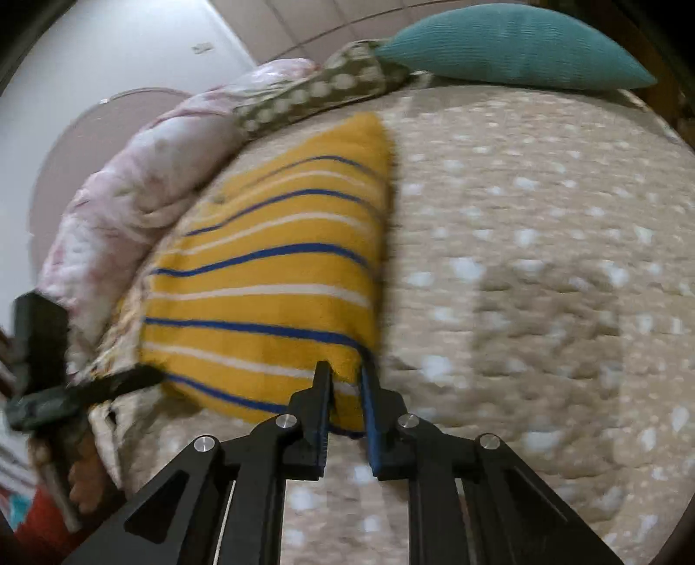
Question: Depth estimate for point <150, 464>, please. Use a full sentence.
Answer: Seen from the camera, point <150, 464> lies at a depth of 16.2 centimetres.

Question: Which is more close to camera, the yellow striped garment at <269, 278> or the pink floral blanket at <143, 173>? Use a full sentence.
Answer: Between the yellow striped garment at <269, 278> and the pink floral blanket at <143, 173>, the lens is nearest to the yellow striped garment.

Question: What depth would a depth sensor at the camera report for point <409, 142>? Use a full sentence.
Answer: Judging by eye, point <409, 142> is 24.3 centimetres from the camera.

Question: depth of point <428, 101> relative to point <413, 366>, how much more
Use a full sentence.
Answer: How much farther point <428, 101> is than point <413, 366> from the camera: 16.1 centimetres.

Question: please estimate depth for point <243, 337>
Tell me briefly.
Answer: The depth of point <243, 337> is 13.3 centimetres.

